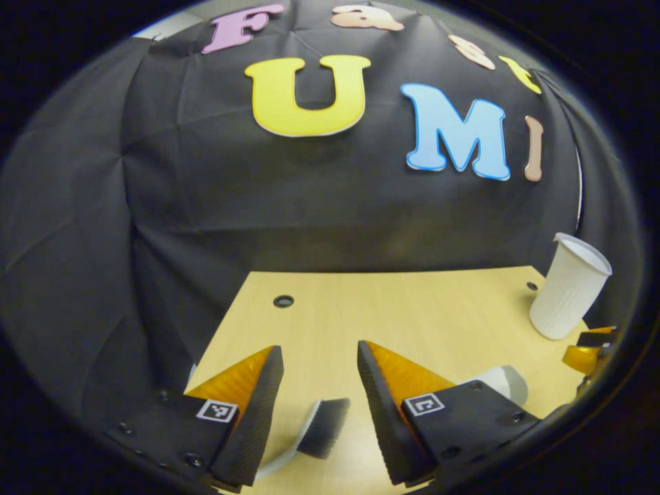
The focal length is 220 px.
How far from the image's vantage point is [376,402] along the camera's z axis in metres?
0.077

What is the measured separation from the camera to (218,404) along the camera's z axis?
59mm

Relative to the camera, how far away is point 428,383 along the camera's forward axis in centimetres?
7.9

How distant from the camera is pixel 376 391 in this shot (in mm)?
81
